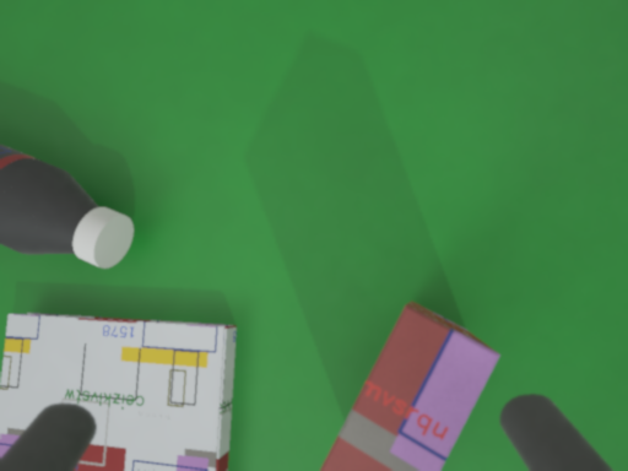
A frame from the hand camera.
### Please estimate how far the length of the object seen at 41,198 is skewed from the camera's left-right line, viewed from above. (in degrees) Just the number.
22

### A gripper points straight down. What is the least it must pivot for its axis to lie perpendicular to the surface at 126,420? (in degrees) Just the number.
0

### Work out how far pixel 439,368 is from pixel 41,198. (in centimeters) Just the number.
21.6

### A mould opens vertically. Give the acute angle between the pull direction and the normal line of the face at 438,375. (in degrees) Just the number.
0

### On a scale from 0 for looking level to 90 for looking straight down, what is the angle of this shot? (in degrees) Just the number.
76

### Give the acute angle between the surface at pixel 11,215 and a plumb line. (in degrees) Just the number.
65

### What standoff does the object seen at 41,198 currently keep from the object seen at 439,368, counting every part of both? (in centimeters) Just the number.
14.8

